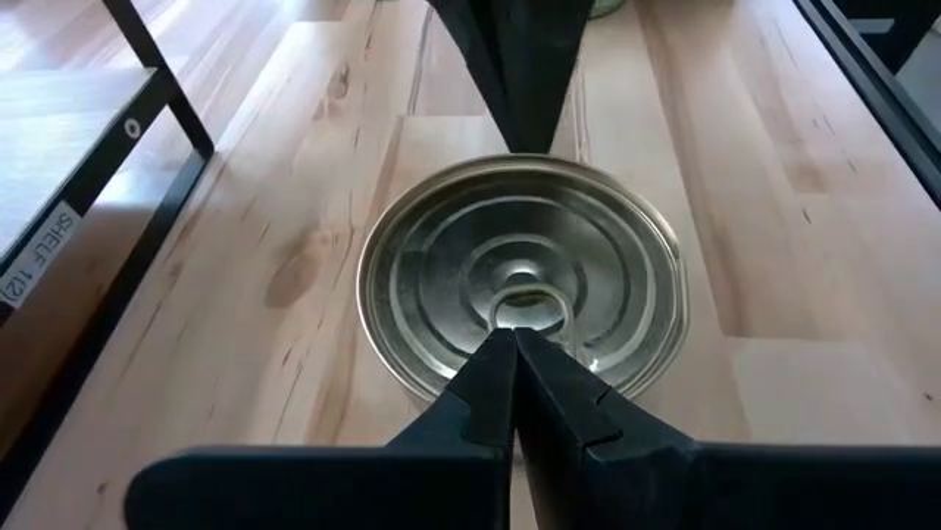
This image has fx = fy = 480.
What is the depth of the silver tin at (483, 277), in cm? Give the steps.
True span ≈ 8.7 cm
Edge pixels: (357, 279), (684, 274)
Span in pixels = √((684 − 357)² + (279 − 274)²) = 327 px
Depth = focal length × true span / span in pixels = 480 × 8.7 / 327 = 12.8 cm
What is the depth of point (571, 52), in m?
0.14
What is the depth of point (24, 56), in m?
0.27
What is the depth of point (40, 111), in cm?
16.2
